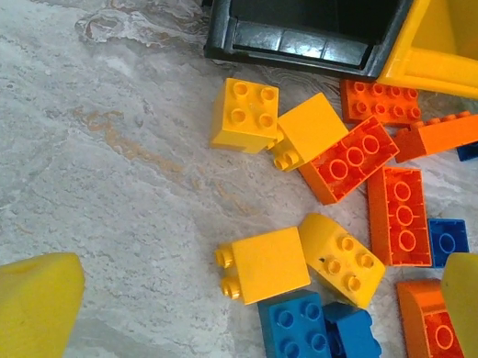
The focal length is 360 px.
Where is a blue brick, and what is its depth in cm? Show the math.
Location: (292, 318)
Edge pixels: (263, 333), (323, 322)
Size in the image = √((323 - 263)² + (333 - 322)²) = 61 px
Actual size ≈ 3.4 cm
Distance = focal length × actual size / size in the image = 360 × 3.4 / 61 = 20.1 cm
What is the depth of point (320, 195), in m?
0.234
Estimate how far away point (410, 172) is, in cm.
24.6
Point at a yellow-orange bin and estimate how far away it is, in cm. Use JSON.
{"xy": [472, 37], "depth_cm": 30.8}
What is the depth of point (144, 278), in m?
0.197
